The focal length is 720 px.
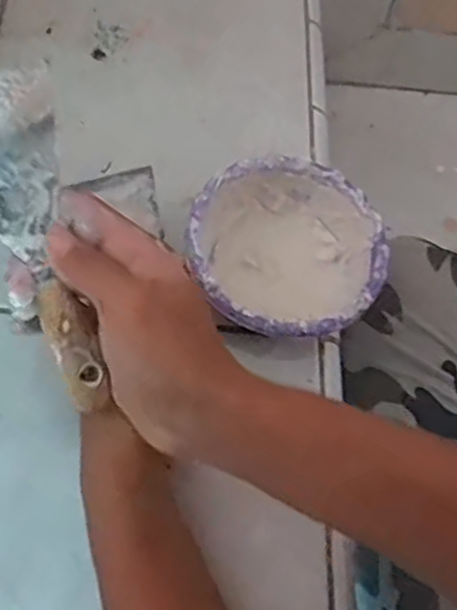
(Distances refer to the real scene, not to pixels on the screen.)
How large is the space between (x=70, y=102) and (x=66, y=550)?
32.3cm

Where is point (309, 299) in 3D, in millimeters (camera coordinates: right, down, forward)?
(55, -4, 498)

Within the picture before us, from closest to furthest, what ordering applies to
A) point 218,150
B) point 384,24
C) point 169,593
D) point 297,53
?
point 169,593
point 218,150
point 297,53
point 384,24

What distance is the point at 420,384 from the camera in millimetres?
526

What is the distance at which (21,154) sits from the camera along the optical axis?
0.34 m

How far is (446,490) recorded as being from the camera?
1.099 feet

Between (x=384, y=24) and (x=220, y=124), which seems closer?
(x=220, y=124)

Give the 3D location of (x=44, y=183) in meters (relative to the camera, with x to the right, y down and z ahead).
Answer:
(-0.089, -0.059, 0.342)

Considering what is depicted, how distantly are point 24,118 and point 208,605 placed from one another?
270mm

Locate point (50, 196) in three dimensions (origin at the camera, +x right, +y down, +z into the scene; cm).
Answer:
(-8.7, -5.3, 34.5)

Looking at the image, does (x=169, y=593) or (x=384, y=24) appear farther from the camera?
(x=384, y=24)

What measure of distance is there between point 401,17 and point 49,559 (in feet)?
2.10

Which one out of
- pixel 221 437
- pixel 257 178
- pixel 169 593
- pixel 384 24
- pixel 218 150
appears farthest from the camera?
pixel 384 24

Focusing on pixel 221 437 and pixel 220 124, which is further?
pixel 220 124

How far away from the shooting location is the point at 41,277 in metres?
0.35

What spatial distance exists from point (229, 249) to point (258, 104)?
149 millimetres

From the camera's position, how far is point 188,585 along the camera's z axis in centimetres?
40.0

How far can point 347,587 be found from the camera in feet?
1.45

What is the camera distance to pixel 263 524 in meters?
0.44

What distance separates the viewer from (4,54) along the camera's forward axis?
573 millimetres

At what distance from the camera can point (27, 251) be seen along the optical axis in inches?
13.66

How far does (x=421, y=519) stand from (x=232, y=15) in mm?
460

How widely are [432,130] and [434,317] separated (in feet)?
1.24
